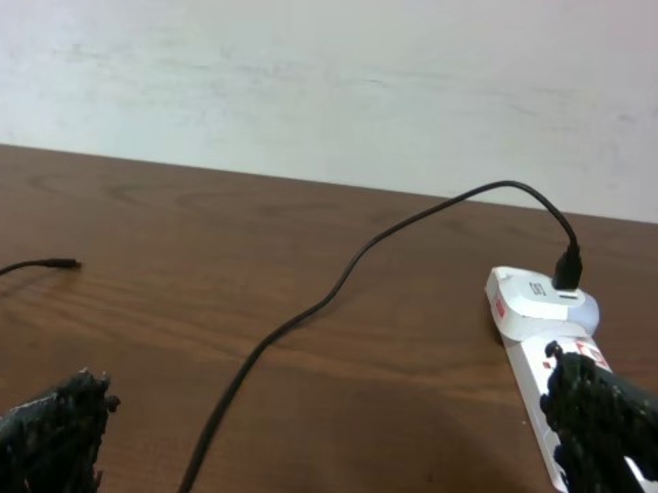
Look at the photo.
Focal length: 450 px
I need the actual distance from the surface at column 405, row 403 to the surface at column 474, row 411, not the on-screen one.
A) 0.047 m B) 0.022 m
A

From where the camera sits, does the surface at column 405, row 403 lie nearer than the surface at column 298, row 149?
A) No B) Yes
B

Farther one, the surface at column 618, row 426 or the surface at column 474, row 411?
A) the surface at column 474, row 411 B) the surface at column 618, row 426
A

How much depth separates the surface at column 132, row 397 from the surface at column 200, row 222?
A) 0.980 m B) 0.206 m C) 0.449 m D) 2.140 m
B

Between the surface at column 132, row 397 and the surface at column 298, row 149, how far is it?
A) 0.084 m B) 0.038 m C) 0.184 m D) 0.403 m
D

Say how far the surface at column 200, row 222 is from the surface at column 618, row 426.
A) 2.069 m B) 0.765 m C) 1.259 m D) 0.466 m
D

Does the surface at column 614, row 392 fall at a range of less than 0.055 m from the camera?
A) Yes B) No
B

